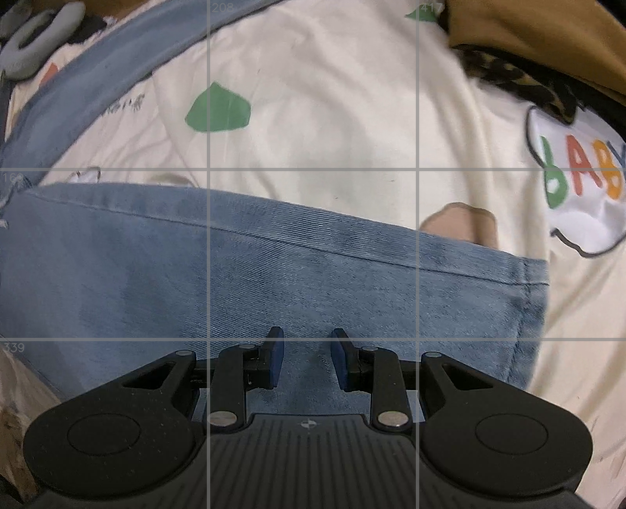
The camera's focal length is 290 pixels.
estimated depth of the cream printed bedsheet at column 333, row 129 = 6.8 inches
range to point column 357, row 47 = 7.1 inches
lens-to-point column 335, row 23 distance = 7.6 inches
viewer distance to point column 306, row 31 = 7.8 inches
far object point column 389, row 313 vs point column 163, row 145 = Point column 163, row 145
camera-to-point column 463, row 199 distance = 5.8 inches
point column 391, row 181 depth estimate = 6.2 inches
